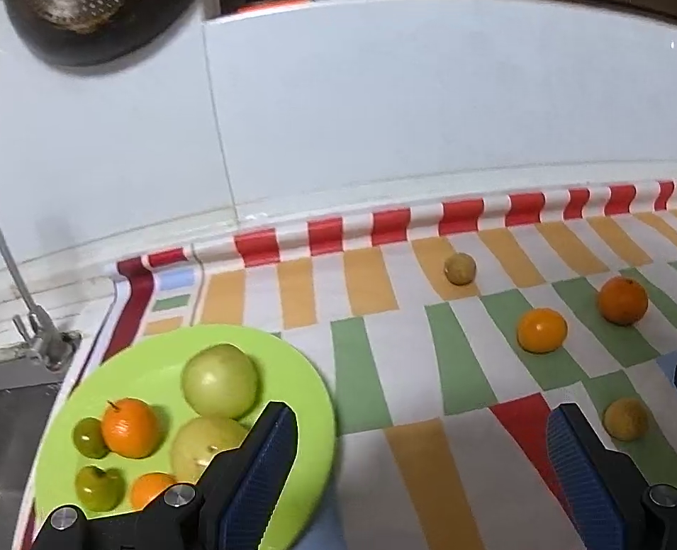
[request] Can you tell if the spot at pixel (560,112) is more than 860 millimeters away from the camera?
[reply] no
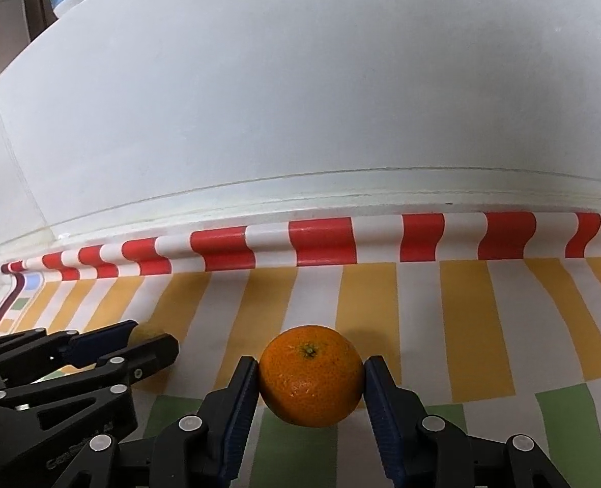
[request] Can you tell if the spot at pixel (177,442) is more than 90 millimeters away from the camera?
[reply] no
